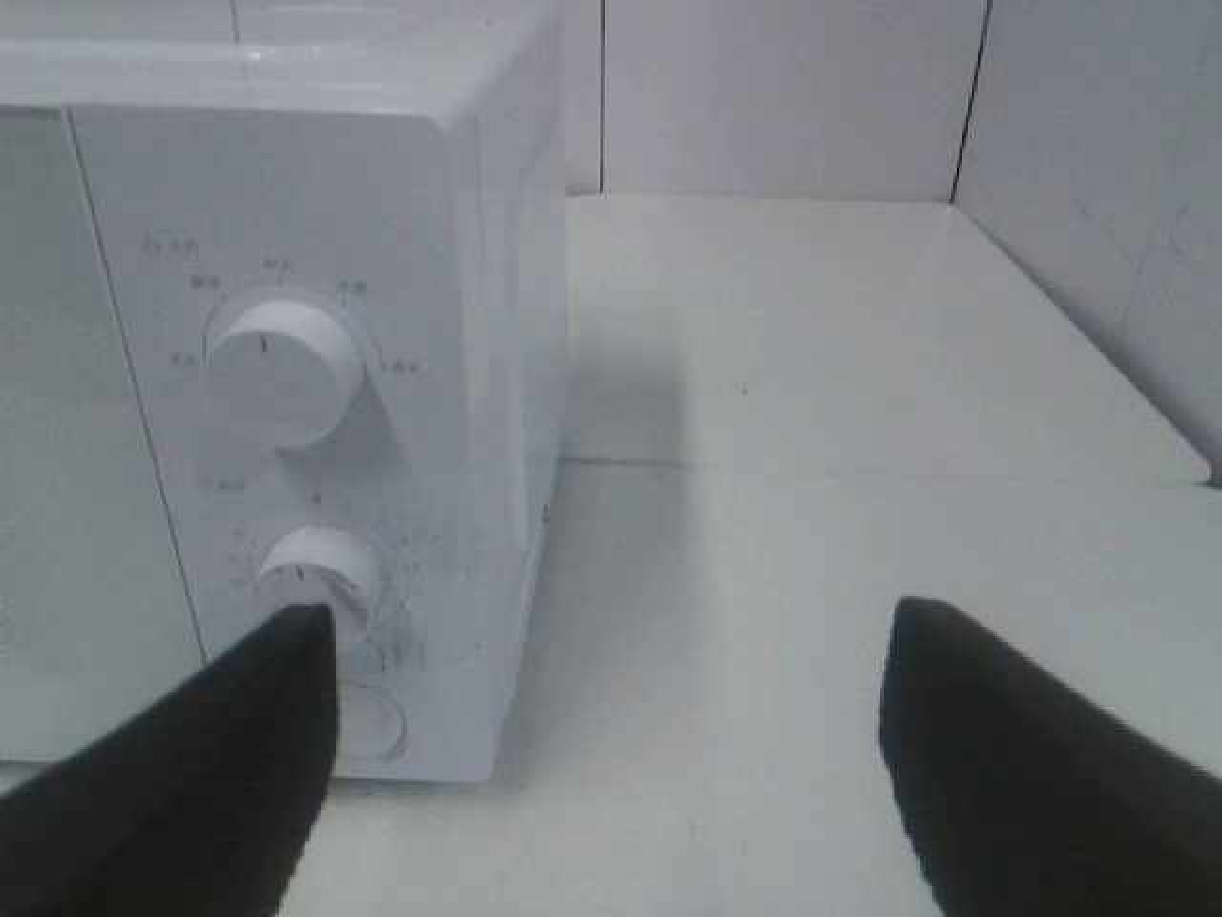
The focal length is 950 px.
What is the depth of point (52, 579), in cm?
30.5
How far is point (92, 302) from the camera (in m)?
0.256
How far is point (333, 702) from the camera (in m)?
0.116
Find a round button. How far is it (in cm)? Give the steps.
Pixel: (287, 367)
Edge pixels: (227, 327), (344, 416)
Size in the image = √((344 − 227)² + (416 − 327)²) = 147 px
True size ≈ 3.6 cm
Depth = focal length × true size / size in the image = 950 × 3.6 / 147 = 23.3 cm
